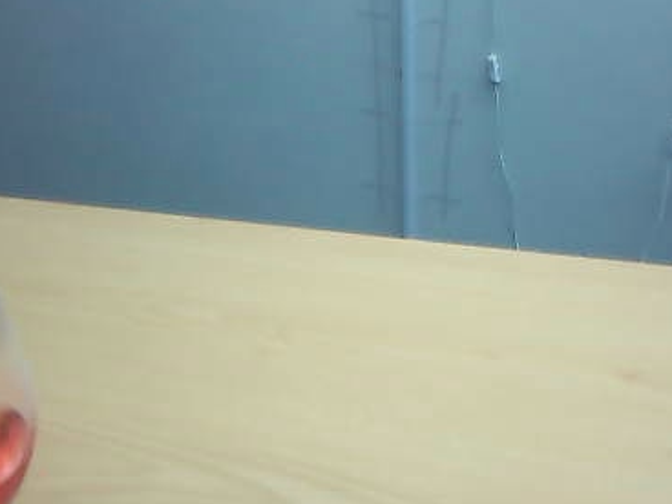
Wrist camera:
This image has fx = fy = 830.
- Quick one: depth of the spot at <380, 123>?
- 2.20 m.
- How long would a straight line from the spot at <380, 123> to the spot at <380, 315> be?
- 1.58 m.
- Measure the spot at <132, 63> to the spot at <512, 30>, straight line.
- 1.05 m.
